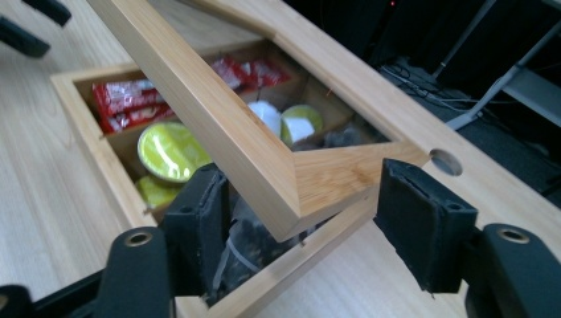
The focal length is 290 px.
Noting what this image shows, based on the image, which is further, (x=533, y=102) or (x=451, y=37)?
(x=451, y=37)

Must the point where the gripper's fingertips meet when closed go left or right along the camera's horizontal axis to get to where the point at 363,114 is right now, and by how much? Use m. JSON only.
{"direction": "right", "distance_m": 0.075}

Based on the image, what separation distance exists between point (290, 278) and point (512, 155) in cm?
196.5

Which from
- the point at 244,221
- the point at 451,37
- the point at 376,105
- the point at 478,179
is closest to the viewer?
the point at 244,221

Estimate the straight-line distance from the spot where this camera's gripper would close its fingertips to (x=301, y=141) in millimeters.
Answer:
132

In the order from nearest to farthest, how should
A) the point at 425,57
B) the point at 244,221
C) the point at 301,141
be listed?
1. the point at 244,221
2. the point at 301,141
3. the point at 425,57

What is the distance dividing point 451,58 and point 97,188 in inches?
83.99

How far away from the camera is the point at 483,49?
1.731 metres

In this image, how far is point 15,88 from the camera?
11.79 inches

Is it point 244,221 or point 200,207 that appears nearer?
point 200,207

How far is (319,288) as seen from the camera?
0.799 feet

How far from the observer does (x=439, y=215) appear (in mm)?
69

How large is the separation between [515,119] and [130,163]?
2.222m

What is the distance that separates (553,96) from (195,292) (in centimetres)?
202.1

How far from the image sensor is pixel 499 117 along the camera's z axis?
1805 mm

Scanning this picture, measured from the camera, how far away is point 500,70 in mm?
1710

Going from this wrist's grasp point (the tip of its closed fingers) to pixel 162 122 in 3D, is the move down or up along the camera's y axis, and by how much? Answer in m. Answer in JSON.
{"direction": "up", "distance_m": 0.035}

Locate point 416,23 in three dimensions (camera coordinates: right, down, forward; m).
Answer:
(0.828, -0.825, 1.738)

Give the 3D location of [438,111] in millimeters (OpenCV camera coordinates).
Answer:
(957, -283, 1728)

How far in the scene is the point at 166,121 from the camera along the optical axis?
224mm

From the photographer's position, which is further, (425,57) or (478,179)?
(425,57)

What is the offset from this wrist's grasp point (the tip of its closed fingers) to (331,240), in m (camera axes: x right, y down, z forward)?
(0.026, 0.049, 0.082)

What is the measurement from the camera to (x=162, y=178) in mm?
199

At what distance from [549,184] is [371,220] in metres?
1.845

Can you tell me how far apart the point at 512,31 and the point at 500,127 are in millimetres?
560

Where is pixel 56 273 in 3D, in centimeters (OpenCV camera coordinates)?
(-15.9, 8.2, 20.3)

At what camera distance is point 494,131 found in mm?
1759
